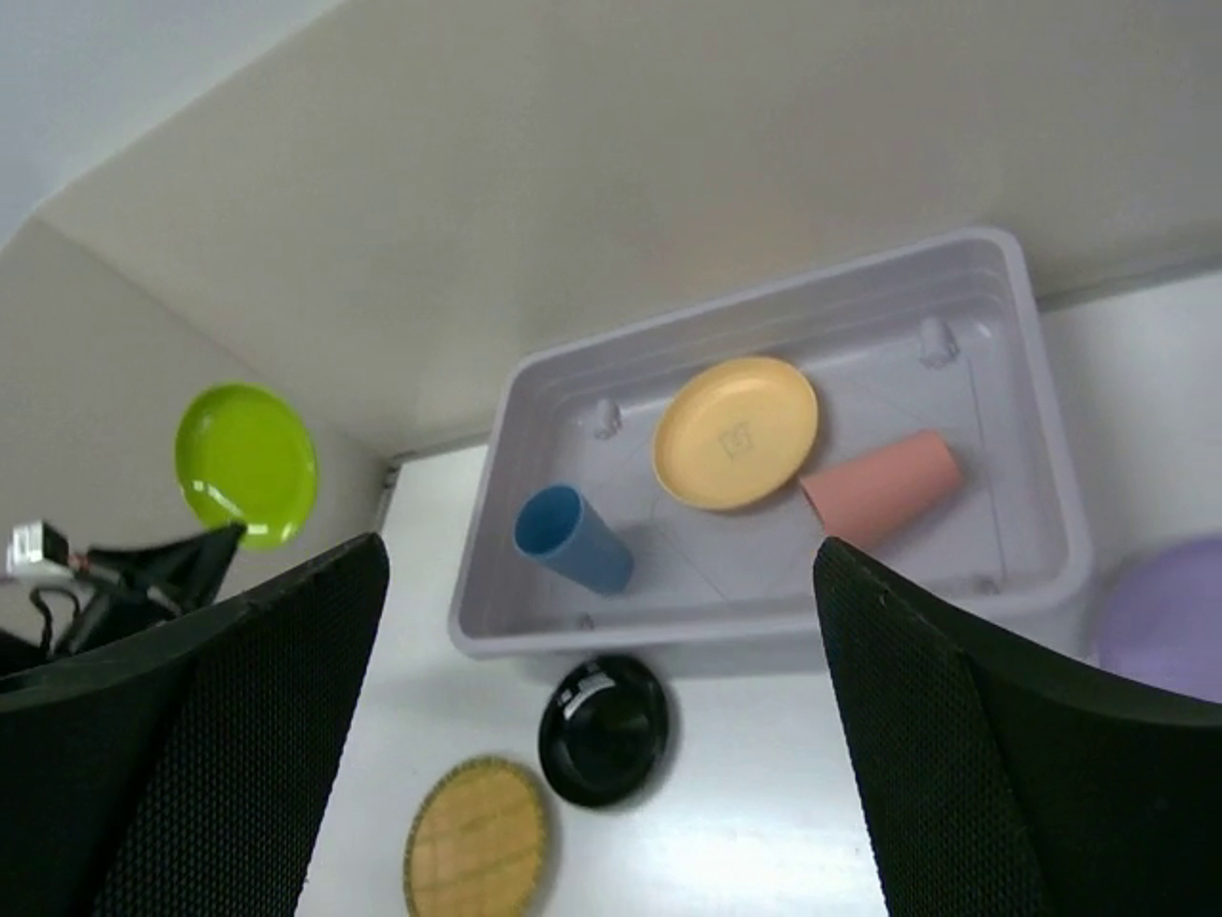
In the real world, how long is the blue cup near [545, 543]? (Unit: mm)
140 millimetres

In the real world, how wide is the green plate near [243, 449]? (Unit: mm)
130 millimetres

Width across the blue cup near [545, 543], please. (Unit: mm)
75 millimetres

Camera distance of the woven plate near [478, 841]? (Unit: mm)
760 millimetres

